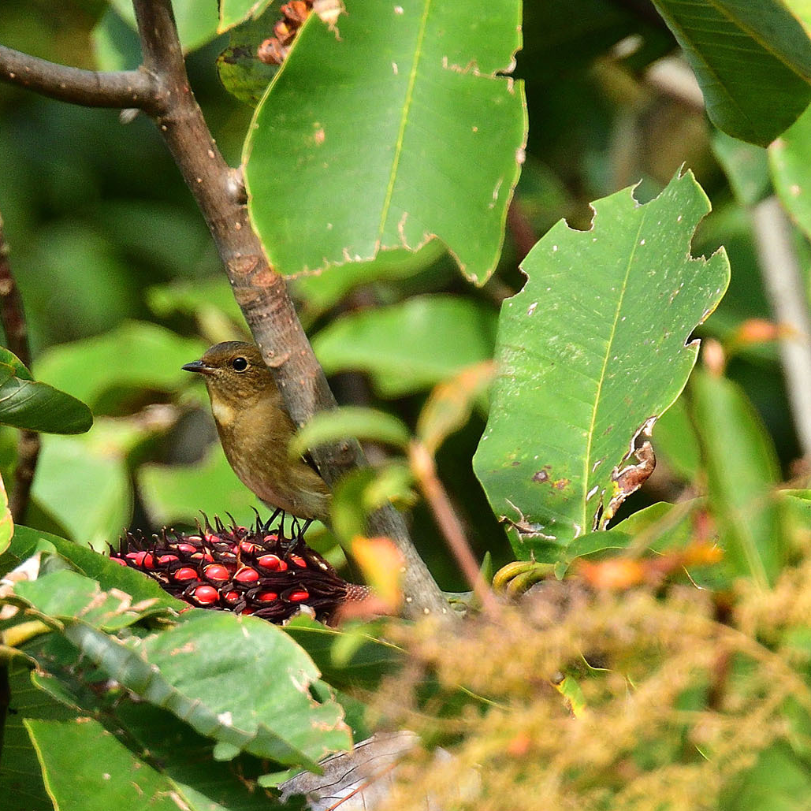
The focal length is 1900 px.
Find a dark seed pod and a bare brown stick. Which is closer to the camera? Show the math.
Dark seed pod: pixel (240, 571), depth: about 97.3 cm
Bare brown stick: pixel (1, 288), depth: about 112.6 cm
Compare the depths: 97.3 < 112.6
Closer: dark seed pod
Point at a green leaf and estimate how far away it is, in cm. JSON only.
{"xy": [591, 361], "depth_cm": 95.4}
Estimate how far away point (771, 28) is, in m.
0.868
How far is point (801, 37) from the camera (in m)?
0.866
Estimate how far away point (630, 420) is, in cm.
92.5
